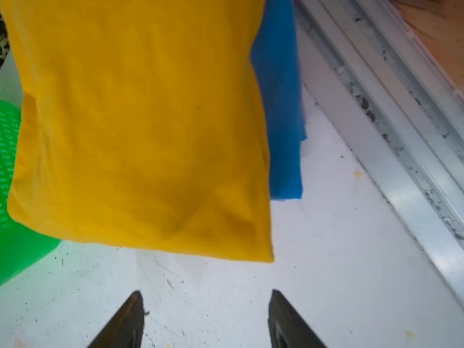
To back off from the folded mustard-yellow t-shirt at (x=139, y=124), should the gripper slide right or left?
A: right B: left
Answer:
A
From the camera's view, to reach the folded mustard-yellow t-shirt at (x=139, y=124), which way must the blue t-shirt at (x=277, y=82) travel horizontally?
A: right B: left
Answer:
B
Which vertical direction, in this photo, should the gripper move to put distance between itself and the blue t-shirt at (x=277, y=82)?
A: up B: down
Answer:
B
